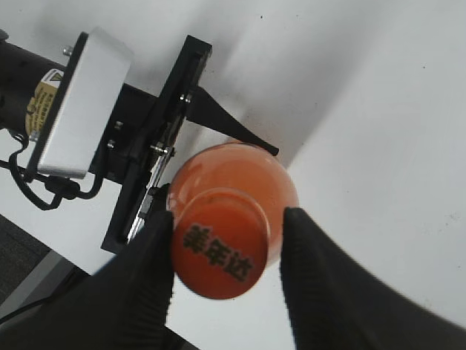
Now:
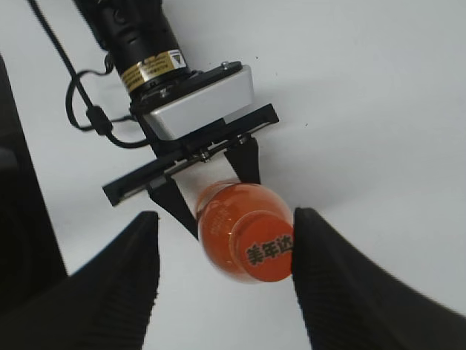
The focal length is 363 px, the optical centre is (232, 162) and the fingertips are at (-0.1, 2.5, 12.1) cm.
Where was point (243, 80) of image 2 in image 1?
[96, 48]
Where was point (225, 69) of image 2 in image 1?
[71, 56]
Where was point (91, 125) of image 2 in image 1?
[56, 195]
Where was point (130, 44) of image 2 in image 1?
[5, 105]
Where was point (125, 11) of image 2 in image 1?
out of view
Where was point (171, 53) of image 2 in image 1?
[47, 79]
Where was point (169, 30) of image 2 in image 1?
[30, 57]
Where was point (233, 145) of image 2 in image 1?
[184, 109]
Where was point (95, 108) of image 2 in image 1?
[50, 179]
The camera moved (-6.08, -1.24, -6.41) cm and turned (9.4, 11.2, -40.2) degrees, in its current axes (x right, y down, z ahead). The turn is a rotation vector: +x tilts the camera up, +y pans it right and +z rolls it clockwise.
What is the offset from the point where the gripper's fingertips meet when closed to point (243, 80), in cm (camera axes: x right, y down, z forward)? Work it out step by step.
Same point in image 1: (96, 48)
Lens distortion: small
Corrected for the turn = (96, 48) rotated by (-9.4, -11.2, 40.2) degrees = (116, 16)
Disparity in x = 116 - 243 = -127 px
Pixels from centre = 116 - 232 = -116 px
Depth = (focal length × move right - pixels from centre × move ahead) / disparity = (363 × (-6.08) - (-116) × (-6.41)) / (-127) = (-2207.04 - 743.56) / (-127) = -2950.6 / (-127) = 23.2 cm
Right of the camera = (x - centre x) × depth / focal length = (243 - 232) × 23.2 / 363 = 0.7 cm
Down from the camera = (y - centre y) × depth / focal length = (80 - 162) × 23.2 / 363 = -5.2 cm
From the fingertips = (right, down, depth) - fingertips = (0.7, -5.2, 23.2) - (-0.1, 2.5, 12.1) = (0.8, -7.7, 11.1) cm
Would the fingertips close on that exact spot? no
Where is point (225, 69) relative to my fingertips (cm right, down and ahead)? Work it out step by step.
Same point in image 1: (71, 56)
Lens distortion: small
Corrected for the turn = (71, 56) rotated by (-9.4, -11.2, 40.2) degrees = (90, 4)
Disparity in x = 90 - 225 = -135 px
Pixels from centre = 90 - 232 = -142 px
Depth = (focal length × move right - pixels from centre × move ahead) / disparity = (363 × (-6.08) - (-142) × (-6.41)) / (-135) = (-2207.04 - 910.22) / (-135) = -3117.26 / (-135) = 23.1 cm
Right of the camera = (x - centre x) × depth / focal length = (225 - 232) × 23.1 / 363 = -0.4 cm
Down from the camera = (y - centre y) × depth / focal length = (69 - 162) × 23.1 / 363 = -5.9 cm
From the fingertips = (right, down, depth) - fingertips = (-0.4, -5.9, 23.1) - (-0.1, 2.5, 12.1) = (-0.3, -8.4, 11.0) cm
Would the fingertips close on that exact spot? no
